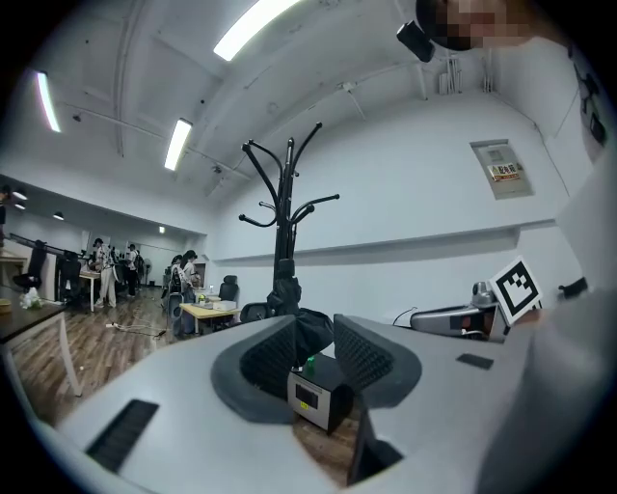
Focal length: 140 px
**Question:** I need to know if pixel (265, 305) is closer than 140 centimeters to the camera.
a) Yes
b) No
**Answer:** a

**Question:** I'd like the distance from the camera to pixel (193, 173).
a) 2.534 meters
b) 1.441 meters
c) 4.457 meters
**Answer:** a

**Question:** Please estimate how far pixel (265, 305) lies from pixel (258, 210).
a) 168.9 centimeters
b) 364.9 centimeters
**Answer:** a

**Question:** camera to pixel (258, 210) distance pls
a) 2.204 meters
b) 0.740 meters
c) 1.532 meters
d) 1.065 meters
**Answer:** a

